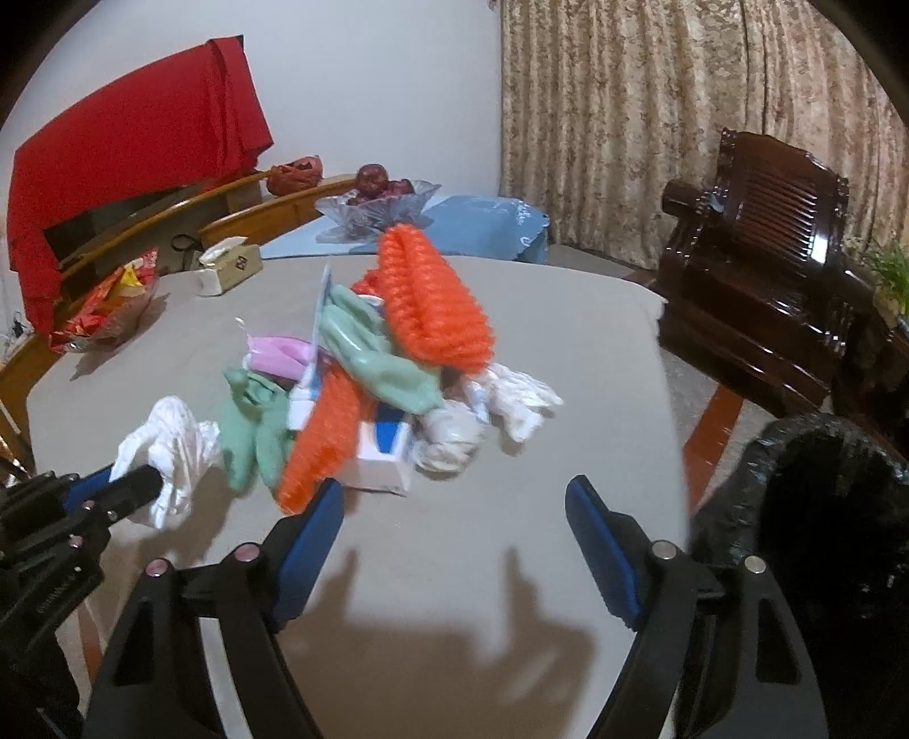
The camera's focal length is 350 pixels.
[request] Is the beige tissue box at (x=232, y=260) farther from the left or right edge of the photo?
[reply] right
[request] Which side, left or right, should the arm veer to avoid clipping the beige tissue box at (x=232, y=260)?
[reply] right
